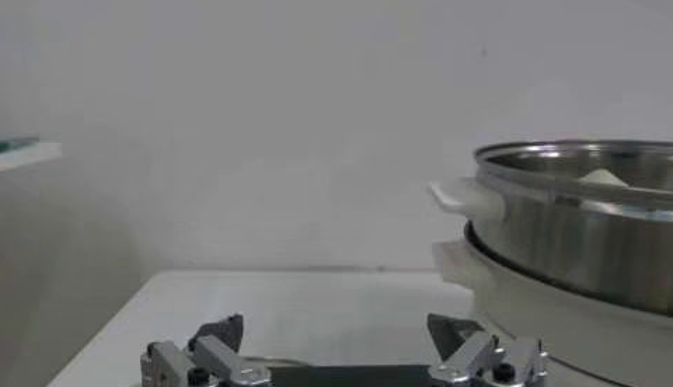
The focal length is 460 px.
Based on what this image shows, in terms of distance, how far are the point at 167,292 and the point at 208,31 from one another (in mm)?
372

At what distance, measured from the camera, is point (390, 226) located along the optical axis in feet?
2.320

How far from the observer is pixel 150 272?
726 mm

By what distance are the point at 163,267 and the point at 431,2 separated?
560mm

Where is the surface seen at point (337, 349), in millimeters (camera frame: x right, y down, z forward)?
(0, 172, 499)

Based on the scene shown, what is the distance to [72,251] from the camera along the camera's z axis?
28.28 inches

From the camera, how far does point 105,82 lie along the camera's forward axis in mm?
666

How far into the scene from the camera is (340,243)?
0.713m

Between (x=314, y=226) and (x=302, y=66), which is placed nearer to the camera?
(x=302, y=66)

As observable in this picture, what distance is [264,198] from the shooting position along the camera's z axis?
700 millimetres

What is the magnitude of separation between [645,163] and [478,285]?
10.65 inches

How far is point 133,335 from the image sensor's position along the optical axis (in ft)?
1.702

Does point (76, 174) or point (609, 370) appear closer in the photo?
point (609, 370)

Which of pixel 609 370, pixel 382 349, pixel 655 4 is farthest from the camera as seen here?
pixel 655 4

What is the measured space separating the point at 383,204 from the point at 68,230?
19.78 inches

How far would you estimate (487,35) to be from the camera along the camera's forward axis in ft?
2.128

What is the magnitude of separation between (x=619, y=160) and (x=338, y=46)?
0.374 m

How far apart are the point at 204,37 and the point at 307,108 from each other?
17.7 cm

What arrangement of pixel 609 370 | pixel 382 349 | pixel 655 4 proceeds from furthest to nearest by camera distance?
1. pixel 655 4
2. pixel 382 349
3. pixel 609 370

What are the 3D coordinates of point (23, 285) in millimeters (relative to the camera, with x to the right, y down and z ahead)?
(-523, 153, 730)

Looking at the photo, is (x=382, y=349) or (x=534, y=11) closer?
(x=382, y=349)

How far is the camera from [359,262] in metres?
0.719

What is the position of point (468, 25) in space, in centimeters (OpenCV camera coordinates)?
(17.9, -22.7, 64.6)
